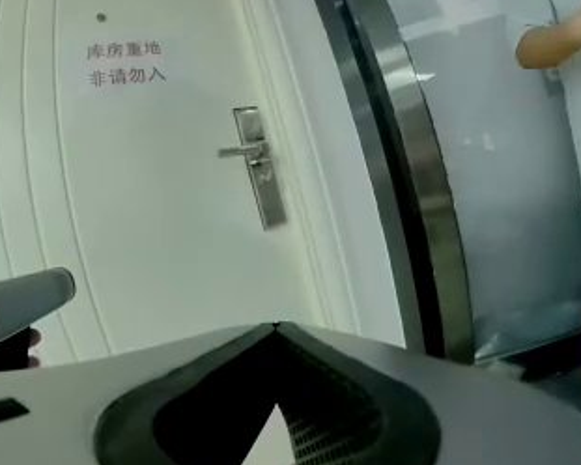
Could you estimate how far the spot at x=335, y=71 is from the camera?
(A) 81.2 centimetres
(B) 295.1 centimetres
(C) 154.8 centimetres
A
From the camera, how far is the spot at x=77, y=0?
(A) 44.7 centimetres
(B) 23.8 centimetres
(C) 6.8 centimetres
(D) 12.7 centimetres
A
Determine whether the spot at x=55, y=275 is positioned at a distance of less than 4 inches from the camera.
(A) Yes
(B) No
B
